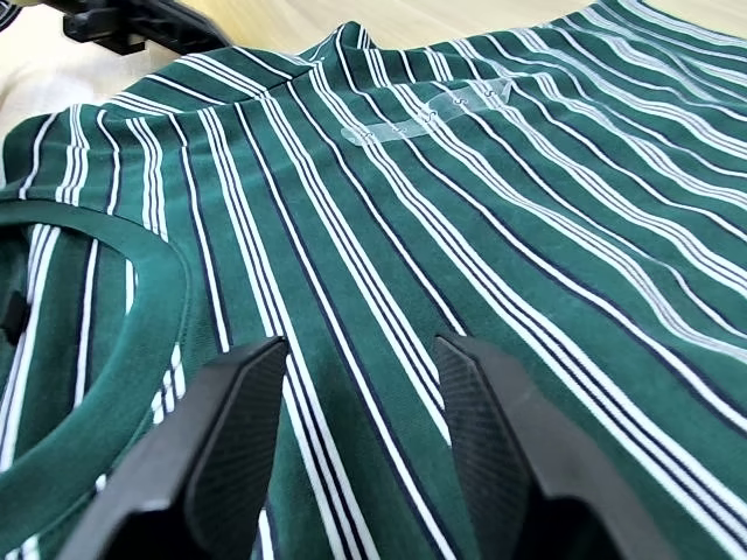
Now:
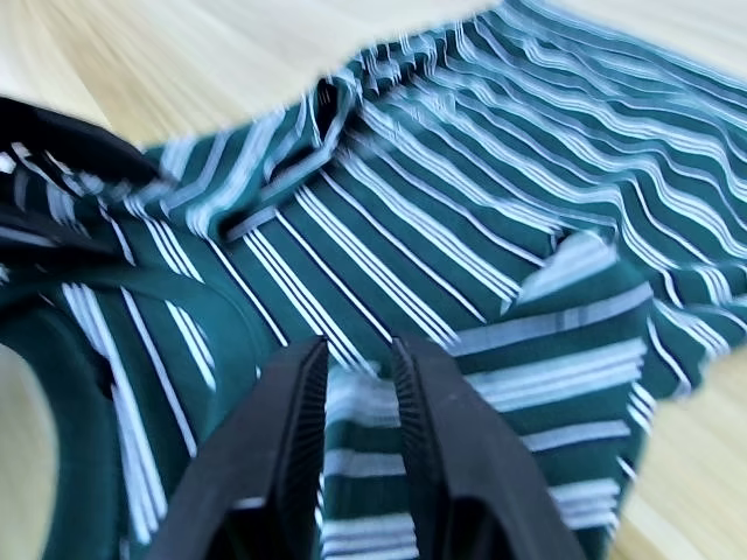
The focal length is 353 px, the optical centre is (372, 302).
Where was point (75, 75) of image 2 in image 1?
hidden
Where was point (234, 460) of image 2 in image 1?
on the gripper
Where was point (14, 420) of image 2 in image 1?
out of view
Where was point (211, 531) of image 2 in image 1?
on the gripper
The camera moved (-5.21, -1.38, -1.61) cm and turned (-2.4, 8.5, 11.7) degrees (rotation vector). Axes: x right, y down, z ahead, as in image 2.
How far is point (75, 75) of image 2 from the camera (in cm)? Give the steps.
In image 1: hidden, so can't triangulate
Estimated depth ≈ 30.1 cm
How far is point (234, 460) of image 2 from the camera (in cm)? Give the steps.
In image 1: it moves with the camera, so can't triangulate
Estimated depth ≈ 5.9 cm
